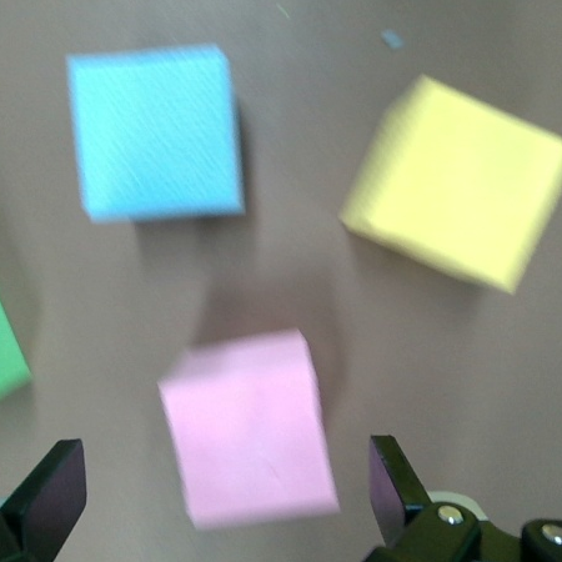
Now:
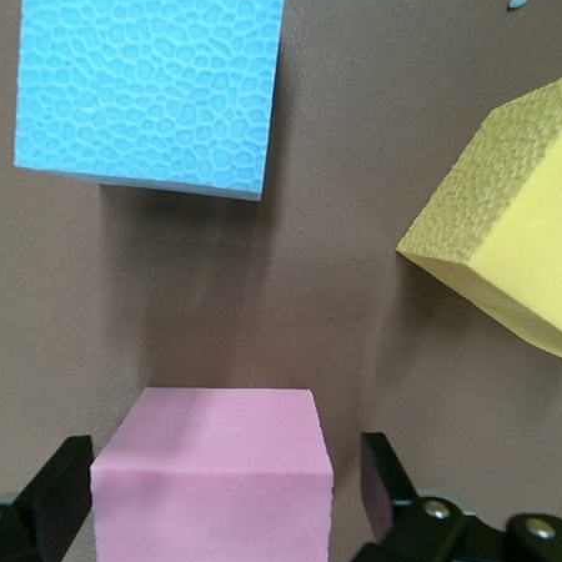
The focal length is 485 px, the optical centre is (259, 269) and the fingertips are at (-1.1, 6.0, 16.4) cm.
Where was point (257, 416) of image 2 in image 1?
[264, 348]
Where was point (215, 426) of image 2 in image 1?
[237, 359]
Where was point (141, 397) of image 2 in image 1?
[185, 355]
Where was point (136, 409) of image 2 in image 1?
[183, 360]
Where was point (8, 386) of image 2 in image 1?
[92, 368]
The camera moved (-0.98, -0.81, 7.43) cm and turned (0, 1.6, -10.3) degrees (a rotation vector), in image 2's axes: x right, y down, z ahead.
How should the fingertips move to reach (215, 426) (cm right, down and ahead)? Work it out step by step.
In image 1: (237, 359)
Lens distortion: small
Corrected for the turn = (237, 359) rotated by (0, -1.6, 10.3) degrees = (208, 353)
Shift in y = 353 - 426 = -73 px
Pixels from centre = 353 - 269 = 84 px
Depth = (focal length * move down - pixels from centre * move ahead) / shift = (485 * (-0.81) - 84 * 7.43) / (-73) = (-392.85 - 624.12) / (-73) = -1016.97 / (-73) = 13.9 cm
Right of the camera = (x - centre x) * depth / focal length = (215 - 259) * 13.9 / 485 = -1.3 cm
Down from the camera = (y - centre y) * depth / focal length = (426 - 269) * 13.9 / 485 = 4.5 cm
Offset = (right, down, depth) - fingertips = (-1.3, 4.5, 13.9) - (-1.1, 6.0, 16.4) = (-0.2, -1.5, -2.5) cm
Between the fingers? maybe
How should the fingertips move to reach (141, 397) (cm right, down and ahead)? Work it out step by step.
In image 1: (185, 355)
Lens distortion: small
Corrected for the turn = (185, 355) rotated by (0, -1.6, 10.3) degrees = (157, 340)
Shift in y = 340 - 397 = -57 px
Pixels from centre = 340 - 269 = 71 px
Depth = (focal length * move down - pixels from centre * move ahead) / shift = (485 * (-0.81) - 71 * 7.43) / (-57) = (-392.85 - 527.53) / (-57) = -920.38 / (-57) = 16.1 cm
Right of the camera = (x - centre x) * depth / focal length = (141 - 259) * 16.1 / 485 = -3.9 cm
Down from the camera = (y - centre y) * depth / focal length = (397 - 269) * 16.1 / 485 = 4.2 cm
Offset = (right, down, depth) - fingertips = (-3.9, 4.2, 16.1) - (-1.1, 6.0, 16.4) = (-2.8, -1.8, -0.3) cm
Between the fingers? maybe
